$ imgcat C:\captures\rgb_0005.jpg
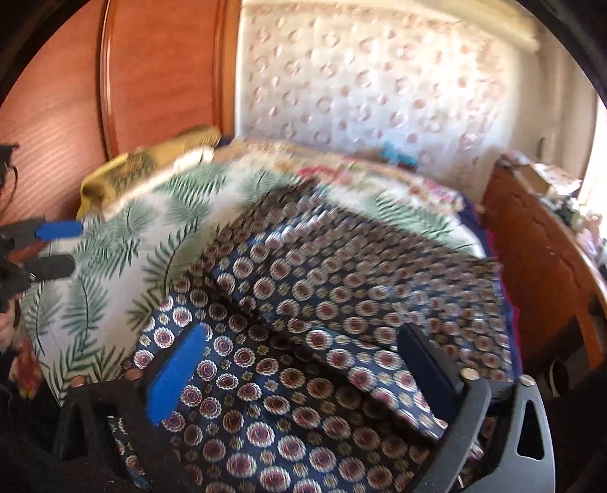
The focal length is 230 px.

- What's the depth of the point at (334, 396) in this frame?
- 15.1cm.
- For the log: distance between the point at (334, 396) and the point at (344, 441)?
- 3.5cm.
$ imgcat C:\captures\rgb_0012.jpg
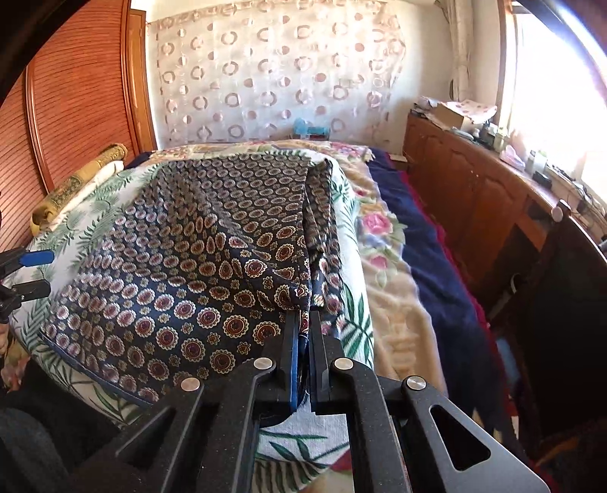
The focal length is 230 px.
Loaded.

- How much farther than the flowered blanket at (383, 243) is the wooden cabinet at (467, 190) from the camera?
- 37.3cm.
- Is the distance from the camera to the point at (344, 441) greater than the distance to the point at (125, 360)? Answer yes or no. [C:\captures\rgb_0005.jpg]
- No.
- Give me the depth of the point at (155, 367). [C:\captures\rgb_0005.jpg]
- 7.1cm.
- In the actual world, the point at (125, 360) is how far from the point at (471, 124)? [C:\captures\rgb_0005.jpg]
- 226.3cm.
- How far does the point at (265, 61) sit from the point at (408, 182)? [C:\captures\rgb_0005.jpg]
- 172.8cm.
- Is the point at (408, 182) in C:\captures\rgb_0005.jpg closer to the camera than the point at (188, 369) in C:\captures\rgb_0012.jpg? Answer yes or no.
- No.
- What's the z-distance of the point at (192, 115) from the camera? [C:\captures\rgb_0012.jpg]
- 178.9cm.
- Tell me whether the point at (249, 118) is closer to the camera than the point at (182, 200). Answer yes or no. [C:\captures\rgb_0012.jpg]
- No.
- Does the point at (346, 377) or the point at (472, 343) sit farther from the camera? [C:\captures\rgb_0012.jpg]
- The point at (472, 343).
